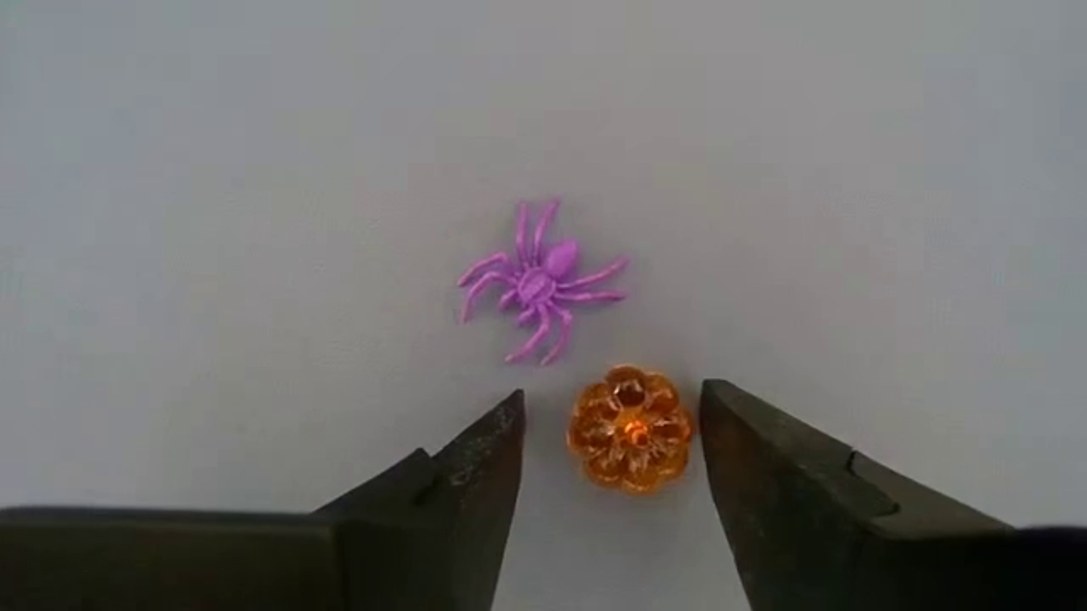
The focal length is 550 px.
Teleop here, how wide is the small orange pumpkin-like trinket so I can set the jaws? 2.1 cm
